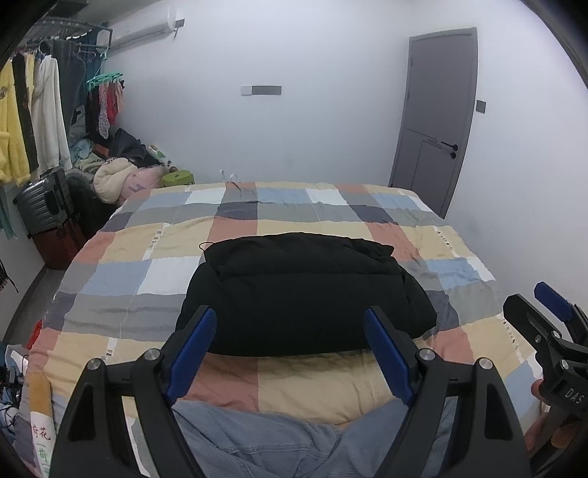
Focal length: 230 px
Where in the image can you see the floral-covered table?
I'd need a view that shows the floral-covered table, and this one doesn't.
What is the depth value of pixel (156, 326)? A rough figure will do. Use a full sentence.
Pixel (156, 326) has a depth from the camera of 19 inches.
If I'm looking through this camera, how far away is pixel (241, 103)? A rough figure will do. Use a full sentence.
Measured from the camera, pixel (241, 103) is 65 inches away.
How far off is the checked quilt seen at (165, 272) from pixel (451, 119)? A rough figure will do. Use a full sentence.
The 3D distance between pixel (451, 119) and the checked quilt seen at (165, 272) comes to 79 inches.
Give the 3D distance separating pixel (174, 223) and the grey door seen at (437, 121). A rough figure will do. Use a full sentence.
The Euclidean distance from pixel (174, 223) to the grey door seen at (437, 121) measures 78 inches.
